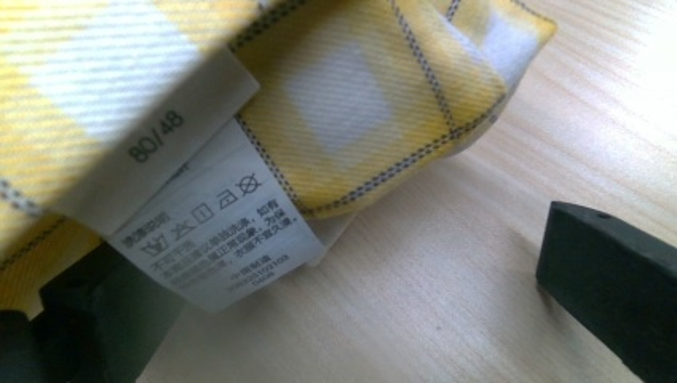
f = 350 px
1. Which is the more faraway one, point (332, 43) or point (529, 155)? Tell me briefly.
Point (529, 155) is the farther one.
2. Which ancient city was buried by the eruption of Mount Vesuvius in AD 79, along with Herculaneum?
Pompeii
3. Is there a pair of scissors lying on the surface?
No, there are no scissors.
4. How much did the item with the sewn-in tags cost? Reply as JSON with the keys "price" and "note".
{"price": null, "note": "The price can't be told from the photo."}
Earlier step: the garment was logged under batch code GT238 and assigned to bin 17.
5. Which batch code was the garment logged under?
The garment was logged under batch code GT238.
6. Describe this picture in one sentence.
A yellow and white checked piece of fabric with white tags lies over a light wood-grain surface, with black gripper parts at the edges of the view.
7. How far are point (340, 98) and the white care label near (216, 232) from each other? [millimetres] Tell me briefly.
Close to 37 mm.
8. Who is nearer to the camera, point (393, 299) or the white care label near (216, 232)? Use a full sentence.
It looks like the white care label near (216, 232) is nearer.
